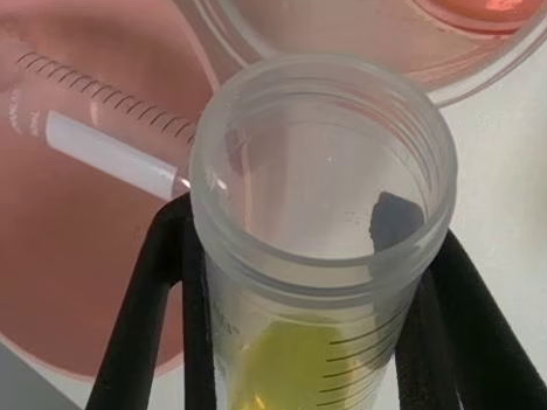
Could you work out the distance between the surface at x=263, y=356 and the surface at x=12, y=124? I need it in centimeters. around 19 cm
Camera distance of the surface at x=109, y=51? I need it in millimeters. around 284 mm
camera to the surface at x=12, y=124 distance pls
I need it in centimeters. around 26 cm
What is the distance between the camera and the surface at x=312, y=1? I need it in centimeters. around 26 cm
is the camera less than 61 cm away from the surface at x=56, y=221 yes
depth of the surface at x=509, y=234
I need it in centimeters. around 25 cm
